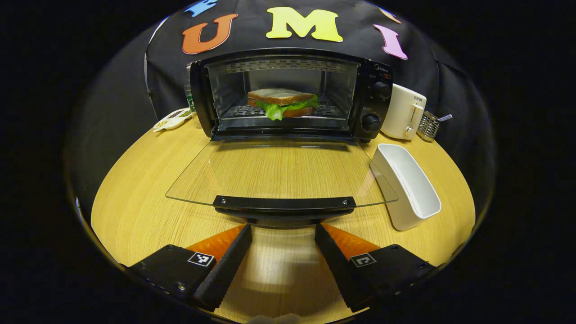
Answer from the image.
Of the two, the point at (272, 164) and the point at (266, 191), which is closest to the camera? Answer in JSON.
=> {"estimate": "point at (266, 191)"}
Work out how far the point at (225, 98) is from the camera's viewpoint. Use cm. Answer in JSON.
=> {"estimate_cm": 25.4}
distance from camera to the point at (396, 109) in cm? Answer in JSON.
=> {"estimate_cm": 22.3}
